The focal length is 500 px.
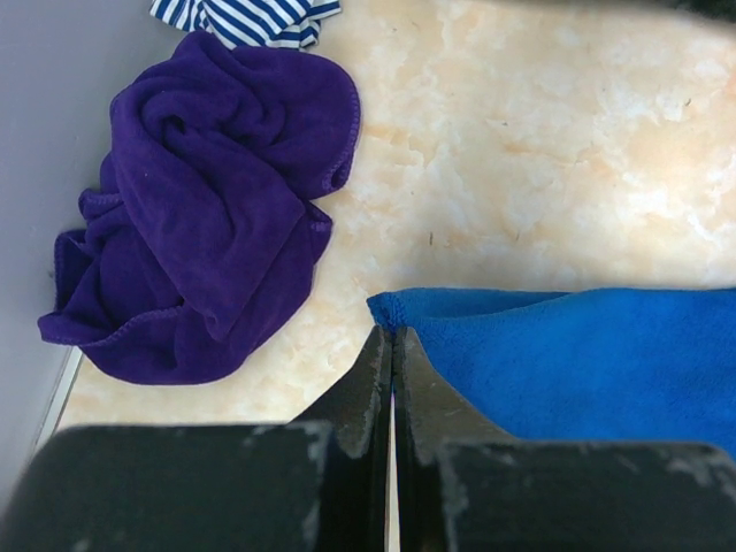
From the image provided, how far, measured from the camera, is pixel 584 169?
31.5 centimetres

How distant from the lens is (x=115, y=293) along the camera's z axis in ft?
1.180

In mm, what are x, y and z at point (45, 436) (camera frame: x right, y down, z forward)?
(-261, 130, 413)

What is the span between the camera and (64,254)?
1.234ft

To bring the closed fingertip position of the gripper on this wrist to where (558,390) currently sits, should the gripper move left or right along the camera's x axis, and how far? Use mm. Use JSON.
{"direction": "right", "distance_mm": 112}

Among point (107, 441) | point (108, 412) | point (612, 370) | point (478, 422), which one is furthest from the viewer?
point (108, 412)

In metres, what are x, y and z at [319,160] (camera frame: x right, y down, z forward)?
(-0.032, -0.077, 0.333)

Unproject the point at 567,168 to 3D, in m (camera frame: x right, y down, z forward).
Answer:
(0.130, -0.070, 0.317)

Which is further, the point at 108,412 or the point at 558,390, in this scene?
the point at 108,412

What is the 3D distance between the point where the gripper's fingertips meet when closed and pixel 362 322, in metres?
0.184

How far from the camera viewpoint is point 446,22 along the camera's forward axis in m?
0.342

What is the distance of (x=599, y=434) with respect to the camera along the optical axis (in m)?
0.295

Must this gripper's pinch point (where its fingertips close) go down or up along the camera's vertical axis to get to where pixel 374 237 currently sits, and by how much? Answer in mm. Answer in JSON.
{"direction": "up", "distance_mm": 45}

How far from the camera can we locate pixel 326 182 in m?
0.323

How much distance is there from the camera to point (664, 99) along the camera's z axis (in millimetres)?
309

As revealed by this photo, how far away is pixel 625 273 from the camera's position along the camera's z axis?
0.304 m

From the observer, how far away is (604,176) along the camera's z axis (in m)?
0.312

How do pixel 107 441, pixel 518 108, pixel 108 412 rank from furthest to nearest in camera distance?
pixel 108 412
pixel 518 108
pixel 107 441

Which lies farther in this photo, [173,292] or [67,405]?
[67,405]

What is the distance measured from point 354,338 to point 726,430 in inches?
9.13

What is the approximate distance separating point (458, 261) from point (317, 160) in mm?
115

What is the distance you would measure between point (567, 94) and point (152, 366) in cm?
32.7

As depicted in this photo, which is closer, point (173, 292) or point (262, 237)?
point (262, 237)

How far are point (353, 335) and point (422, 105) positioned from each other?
0.164 m

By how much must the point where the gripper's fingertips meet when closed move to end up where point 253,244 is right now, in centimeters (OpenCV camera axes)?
(-7.7, -3.8, 15.5)

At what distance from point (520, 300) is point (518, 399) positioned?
0.062 meters

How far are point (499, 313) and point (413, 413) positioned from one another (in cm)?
23.0
